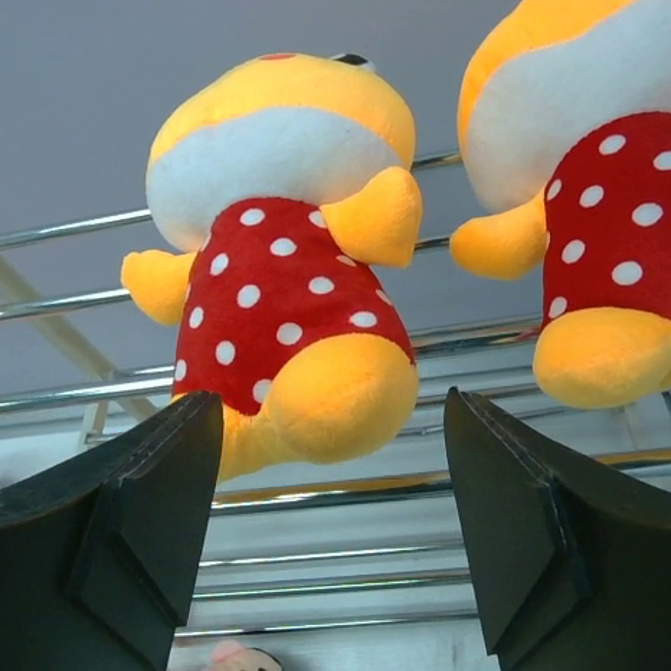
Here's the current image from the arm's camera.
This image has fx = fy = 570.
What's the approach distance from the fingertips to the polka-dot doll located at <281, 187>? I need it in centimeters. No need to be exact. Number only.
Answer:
9
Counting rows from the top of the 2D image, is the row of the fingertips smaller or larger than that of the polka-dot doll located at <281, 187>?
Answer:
larger
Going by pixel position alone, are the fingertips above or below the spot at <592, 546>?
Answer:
above
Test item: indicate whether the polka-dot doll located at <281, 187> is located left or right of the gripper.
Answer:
left
